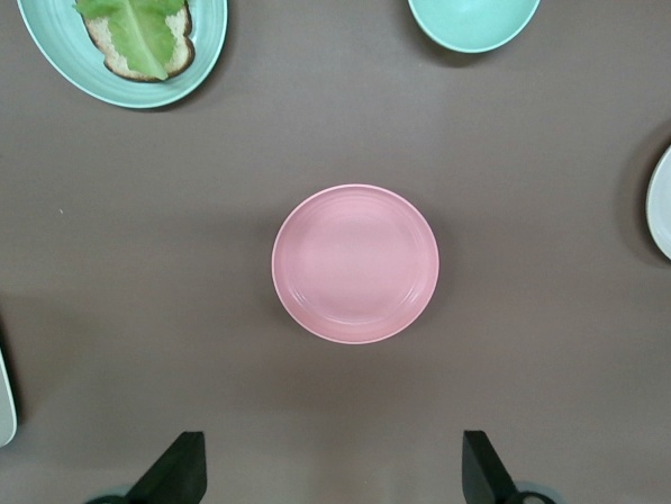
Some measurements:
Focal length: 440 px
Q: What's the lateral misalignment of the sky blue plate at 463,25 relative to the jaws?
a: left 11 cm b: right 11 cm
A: b
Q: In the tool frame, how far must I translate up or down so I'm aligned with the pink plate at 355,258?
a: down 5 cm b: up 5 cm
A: b
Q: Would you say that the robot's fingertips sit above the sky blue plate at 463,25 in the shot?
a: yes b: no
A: b
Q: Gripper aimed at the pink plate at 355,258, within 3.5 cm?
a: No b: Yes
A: a
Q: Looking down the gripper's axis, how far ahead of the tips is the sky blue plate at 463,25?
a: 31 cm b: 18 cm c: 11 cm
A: a
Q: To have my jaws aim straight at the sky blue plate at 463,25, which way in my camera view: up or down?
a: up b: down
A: a
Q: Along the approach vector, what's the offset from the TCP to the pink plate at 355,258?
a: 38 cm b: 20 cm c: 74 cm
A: a
